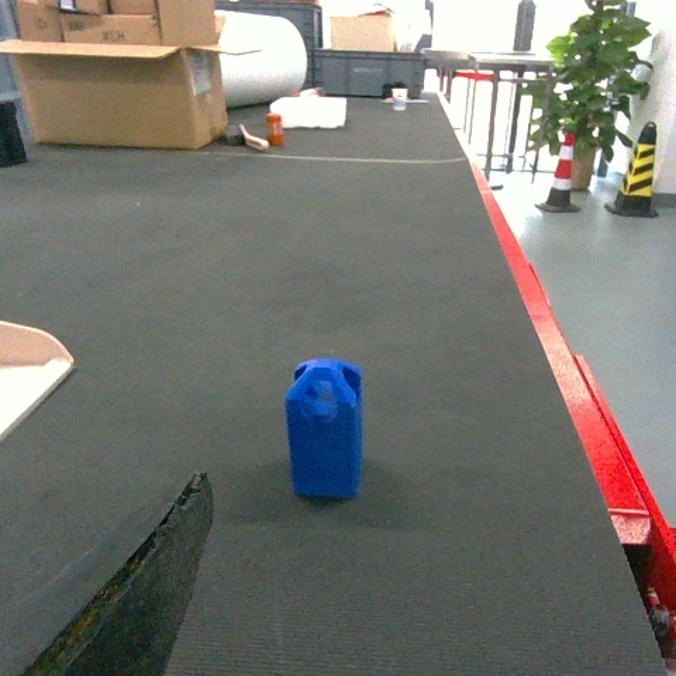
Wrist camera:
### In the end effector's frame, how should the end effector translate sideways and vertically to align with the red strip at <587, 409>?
16.5 cm right and 22.5 cm down.

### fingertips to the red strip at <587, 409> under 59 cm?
Yes.

